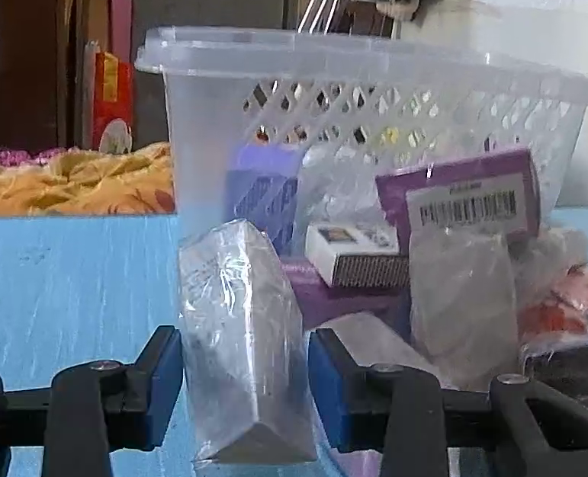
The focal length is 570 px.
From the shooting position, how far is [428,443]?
0.079 m

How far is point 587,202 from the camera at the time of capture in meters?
0.977

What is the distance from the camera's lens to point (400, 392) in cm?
9.6

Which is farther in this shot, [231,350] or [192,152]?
[192,152]

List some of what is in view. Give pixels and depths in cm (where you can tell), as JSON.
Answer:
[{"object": "blue table", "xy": [30, 281], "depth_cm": 29.2}, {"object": "clear-wrapped grey packet", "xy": [244, 342]}]

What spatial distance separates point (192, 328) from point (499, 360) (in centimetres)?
10.7

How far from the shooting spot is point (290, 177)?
0.947ft

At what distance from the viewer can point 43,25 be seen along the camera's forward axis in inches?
82.04

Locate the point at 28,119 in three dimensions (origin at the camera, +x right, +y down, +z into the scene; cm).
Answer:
(-113.1, -50.7, 220.6)

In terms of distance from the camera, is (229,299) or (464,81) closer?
(229,299)

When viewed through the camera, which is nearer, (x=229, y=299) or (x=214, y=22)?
(x=229, y=299)

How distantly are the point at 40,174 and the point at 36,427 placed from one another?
47.22 inches

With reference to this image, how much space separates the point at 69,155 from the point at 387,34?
1015mm

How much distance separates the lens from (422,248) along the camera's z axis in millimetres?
191

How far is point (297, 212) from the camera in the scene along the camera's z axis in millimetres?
299

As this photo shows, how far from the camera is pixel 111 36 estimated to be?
251.0cm

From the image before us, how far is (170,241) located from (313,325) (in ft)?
0.512

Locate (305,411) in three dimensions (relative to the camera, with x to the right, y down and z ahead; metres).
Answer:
(0.003, 0.042, 0.135)
